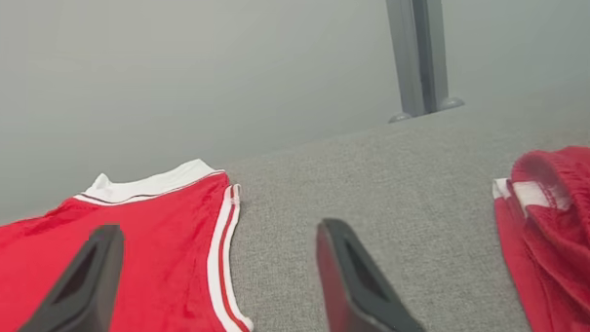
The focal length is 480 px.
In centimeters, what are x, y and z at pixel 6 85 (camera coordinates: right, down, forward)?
(-45.1, -12.9, 69.7)

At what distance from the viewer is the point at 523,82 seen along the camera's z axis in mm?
764

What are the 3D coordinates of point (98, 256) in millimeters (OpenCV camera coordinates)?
(-38, 18, 88)

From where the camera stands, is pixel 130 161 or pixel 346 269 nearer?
pixel 346 269

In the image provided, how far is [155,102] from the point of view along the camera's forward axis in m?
0.73

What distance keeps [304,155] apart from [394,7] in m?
0.35

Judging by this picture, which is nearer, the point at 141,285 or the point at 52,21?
the point at 141,285

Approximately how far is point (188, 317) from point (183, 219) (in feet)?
0.37

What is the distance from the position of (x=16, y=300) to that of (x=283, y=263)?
20.6cm

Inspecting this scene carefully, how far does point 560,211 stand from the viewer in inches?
11.09

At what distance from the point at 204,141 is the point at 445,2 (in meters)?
0.40

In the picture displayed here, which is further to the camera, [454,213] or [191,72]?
[191,72]

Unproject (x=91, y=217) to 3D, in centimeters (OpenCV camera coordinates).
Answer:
(-18.7, 4.7, 41.8)

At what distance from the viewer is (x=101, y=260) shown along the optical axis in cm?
8.8

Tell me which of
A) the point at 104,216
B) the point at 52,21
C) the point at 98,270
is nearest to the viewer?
the point at 98,270

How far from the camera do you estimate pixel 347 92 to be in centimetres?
75.0

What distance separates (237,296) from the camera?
0.948 feet

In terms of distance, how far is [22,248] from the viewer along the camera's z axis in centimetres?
39.6

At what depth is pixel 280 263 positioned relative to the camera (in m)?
0.31

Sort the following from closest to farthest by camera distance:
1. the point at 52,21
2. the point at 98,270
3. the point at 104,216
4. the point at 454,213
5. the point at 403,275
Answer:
the point at 98,270
the point at 403,275
the point at 454,213
the point at 104,216
the point at 52,21

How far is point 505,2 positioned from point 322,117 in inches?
11.26

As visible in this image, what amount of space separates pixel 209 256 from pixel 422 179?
0.538ft

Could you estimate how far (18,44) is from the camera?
67.2 cm
